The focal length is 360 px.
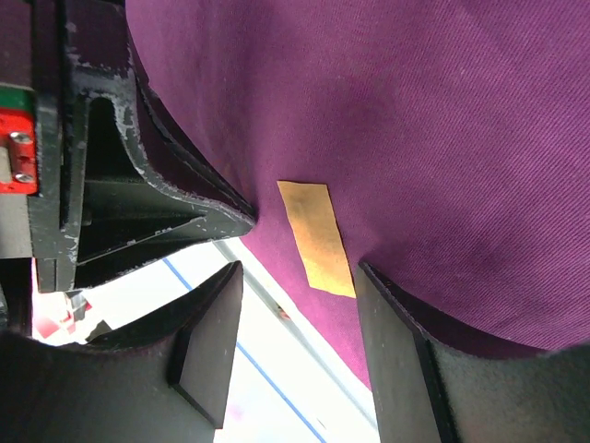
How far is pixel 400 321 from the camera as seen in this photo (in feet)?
0.281

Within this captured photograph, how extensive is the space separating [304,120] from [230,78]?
0.034m

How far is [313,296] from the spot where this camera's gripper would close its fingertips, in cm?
3.3

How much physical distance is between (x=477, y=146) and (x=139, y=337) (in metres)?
0.090

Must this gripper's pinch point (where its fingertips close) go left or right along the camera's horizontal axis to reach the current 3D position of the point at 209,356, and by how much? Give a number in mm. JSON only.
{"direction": "left", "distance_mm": 23}

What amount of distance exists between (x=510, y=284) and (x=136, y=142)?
10.6 centimetres

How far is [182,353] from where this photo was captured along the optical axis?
0.248 ft

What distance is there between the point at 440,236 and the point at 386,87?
48 millimetres

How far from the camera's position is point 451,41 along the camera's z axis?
0.267ft

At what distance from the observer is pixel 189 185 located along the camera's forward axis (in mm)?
113

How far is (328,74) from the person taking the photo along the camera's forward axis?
0.105 metres

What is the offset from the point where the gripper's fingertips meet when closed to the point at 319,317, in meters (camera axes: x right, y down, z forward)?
(0.010, 0.028, 0.036)

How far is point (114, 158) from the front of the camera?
0.093 metres

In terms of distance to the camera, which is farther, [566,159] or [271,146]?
[271,146]

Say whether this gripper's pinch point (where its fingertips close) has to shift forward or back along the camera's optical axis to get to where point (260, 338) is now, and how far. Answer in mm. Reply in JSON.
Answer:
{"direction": "forward", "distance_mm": 110}

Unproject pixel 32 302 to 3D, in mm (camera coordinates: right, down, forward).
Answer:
(-85, 24, 113)

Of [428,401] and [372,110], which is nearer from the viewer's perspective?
[428,401]

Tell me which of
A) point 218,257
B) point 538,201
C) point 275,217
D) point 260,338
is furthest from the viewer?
point 260,338

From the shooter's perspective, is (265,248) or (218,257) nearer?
(265,248)

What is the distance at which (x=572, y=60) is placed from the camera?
0.070 meters

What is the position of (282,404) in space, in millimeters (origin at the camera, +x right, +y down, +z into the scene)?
(-17, 150, 306)

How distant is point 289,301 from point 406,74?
0.143 metres

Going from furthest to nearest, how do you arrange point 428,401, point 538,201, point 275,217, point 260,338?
1. point 260,338
2. point 275,217
3. point 538,201
4. point 428,401

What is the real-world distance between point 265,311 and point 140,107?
16.8 cm

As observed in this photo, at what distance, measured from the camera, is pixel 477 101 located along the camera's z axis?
0.085m

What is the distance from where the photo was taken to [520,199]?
0.300ft

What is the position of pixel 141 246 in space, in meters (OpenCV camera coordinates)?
(-0.064, 0.008, 0.145)
